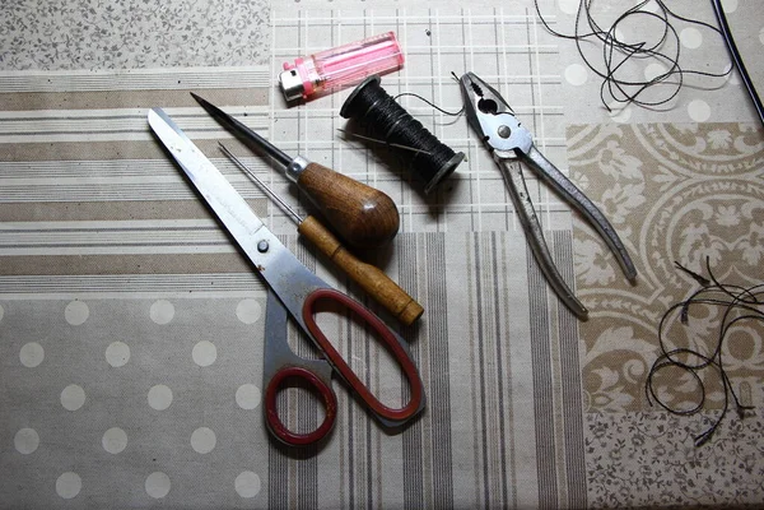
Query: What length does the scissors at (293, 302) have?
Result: 24.2 centimeters
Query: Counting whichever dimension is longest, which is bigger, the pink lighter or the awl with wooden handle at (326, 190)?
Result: the awl with wooden handle
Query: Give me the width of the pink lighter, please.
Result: 2.5 centimeters
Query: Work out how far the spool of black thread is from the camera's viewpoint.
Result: 58.9 centimeters
